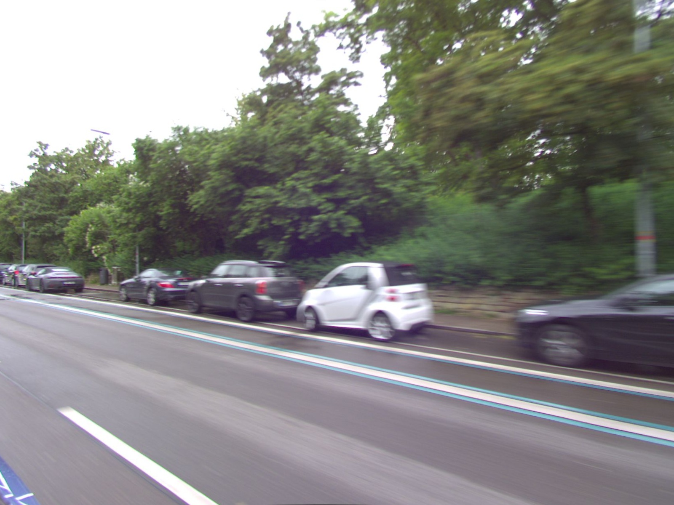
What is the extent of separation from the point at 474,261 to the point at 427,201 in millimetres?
4346

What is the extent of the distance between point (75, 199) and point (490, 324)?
112 ft

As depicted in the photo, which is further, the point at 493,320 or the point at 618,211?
the point at 618,211

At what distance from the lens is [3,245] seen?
41505mm

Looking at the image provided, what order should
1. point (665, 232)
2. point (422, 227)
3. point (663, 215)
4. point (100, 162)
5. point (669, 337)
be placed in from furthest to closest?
point (100, 162)
point (422, 227)
point (663, 215)
point (665, 232)
point (669, 337)

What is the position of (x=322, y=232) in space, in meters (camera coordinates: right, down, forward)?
(-0.50, -0.67, 14.47)

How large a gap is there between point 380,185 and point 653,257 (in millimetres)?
9158

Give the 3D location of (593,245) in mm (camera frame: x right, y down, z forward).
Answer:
(6558, -179, 10954)

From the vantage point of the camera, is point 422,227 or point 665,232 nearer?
point 665,232

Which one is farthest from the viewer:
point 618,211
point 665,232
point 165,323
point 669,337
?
point 165,323

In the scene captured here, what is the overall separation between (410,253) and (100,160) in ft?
131

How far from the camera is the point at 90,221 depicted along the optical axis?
2601 cm

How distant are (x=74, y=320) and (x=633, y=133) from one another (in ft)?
44.9

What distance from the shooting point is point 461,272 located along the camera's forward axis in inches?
457

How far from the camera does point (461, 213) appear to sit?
50.0 feet

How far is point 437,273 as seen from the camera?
12.0 m

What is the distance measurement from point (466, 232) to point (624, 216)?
427 centimetres

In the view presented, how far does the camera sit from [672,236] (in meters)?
10.3

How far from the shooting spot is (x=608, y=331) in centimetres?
604

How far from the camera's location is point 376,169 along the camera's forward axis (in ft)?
49.6

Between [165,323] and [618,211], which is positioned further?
[165,323]

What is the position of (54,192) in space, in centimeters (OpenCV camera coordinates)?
(-2325, -477, 3385)

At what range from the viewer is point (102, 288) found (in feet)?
77.8
